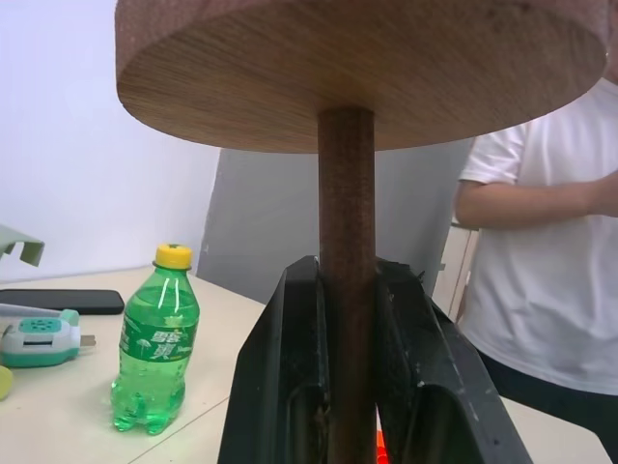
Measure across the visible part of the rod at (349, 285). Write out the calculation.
Physical size ~ 1.0 cm
Endpoints: (324, 285), (373, 285)
Apparent size = 373 - 324 = 49 px
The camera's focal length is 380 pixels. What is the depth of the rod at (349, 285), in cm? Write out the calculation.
Distance = focal length * physical size / apparent size = 380 * 1.0 / 49 = 7.8 cm
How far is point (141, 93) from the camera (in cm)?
7.6
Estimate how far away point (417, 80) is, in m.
0.068
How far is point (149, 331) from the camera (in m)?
0.299
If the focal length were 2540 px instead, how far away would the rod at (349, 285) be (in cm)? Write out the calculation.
Distance = focal length * physical size / apparent size = 2540 * 1.0 / 49 = 51.8 cm
